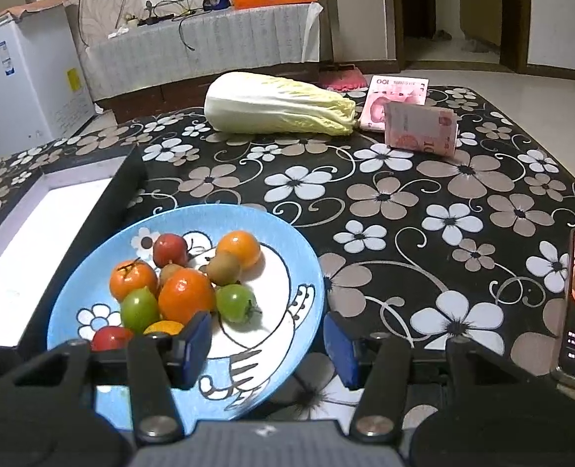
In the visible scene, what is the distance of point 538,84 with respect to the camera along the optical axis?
1.935m

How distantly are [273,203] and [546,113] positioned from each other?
1990 mm

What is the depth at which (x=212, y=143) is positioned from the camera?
499 mm

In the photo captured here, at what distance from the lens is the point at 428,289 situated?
0.873ft

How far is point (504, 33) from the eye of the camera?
2.088 m

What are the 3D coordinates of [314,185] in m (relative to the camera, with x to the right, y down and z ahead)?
(0.029, -0.051, 0.388)

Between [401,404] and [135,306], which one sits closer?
[401,404]

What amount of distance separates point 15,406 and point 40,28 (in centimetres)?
222.4

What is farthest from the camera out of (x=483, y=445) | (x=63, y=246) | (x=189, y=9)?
(x=189, y=9)

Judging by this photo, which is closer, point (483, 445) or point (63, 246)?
point (483, 445)

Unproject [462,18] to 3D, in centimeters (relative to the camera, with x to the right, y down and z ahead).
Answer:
(168.4, -201.3, 276.9)

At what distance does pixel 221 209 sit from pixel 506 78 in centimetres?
250.2

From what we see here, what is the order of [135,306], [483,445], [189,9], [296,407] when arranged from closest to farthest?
[483,445] → [296,407] → [135,306] → [189,9]

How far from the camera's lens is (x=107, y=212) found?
0.349 m

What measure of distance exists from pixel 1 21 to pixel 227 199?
6.186 feet

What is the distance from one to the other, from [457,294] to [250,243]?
0.164 meters

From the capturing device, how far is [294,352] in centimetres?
20.8

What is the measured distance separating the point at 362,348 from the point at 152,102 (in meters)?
2.034

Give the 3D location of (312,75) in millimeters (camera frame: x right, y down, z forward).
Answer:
(134, -798, 1750)

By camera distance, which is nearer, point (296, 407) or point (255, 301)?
point (296, 407)

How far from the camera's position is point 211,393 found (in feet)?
0.695

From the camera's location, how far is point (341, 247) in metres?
0.312

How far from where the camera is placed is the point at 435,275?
27.5 cm
